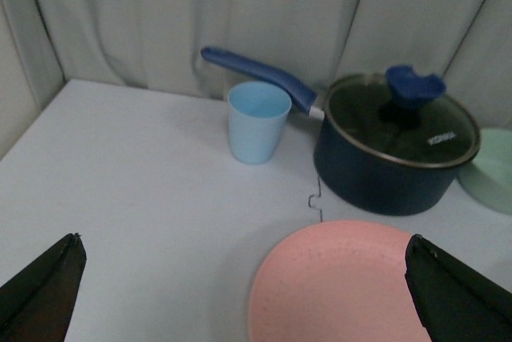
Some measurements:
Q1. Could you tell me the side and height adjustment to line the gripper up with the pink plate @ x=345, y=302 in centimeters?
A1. 12.7 centimetres right and 23.7 centimetres down.

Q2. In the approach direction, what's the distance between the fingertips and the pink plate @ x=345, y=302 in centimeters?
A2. 17.3 centimetres.

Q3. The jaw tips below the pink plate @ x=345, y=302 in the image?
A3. No.

